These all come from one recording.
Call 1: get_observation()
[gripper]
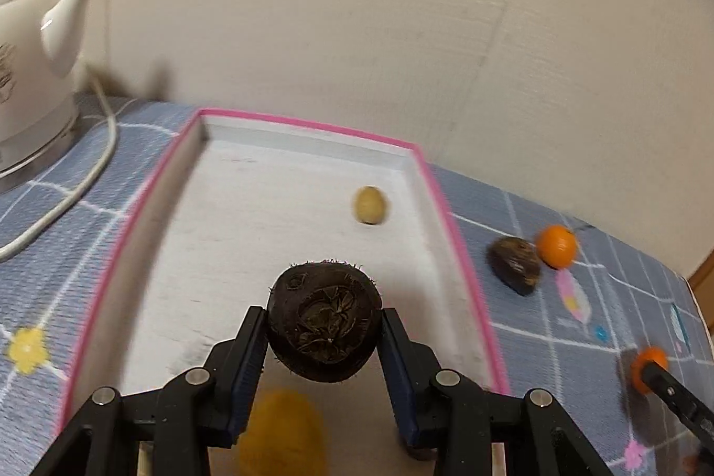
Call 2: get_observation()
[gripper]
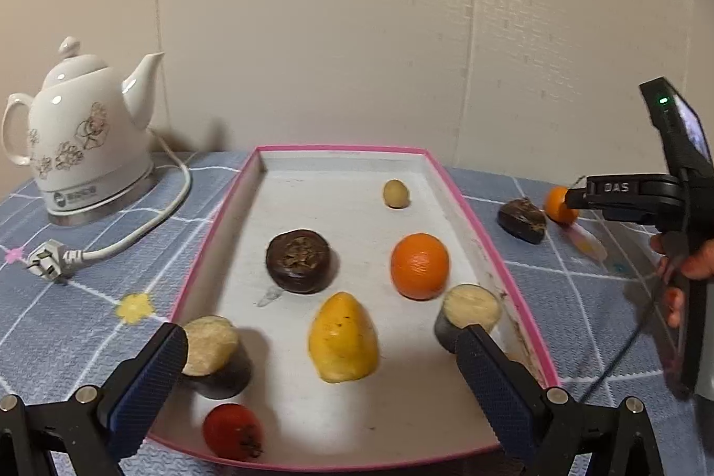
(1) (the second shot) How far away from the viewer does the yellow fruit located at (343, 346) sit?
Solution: 14.0 centimetres
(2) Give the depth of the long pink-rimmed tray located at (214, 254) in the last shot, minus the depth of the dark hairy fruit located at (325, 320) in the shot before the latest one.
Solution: 10.6 centimetres
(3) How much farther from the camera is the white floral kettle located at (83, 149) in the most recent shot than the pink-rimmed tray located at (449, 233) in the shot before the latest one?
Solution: 4.1 centimetres
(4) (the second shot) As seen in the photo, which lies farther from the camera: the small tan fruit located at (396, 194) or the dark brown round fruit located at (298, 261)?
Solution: the small tan fruit
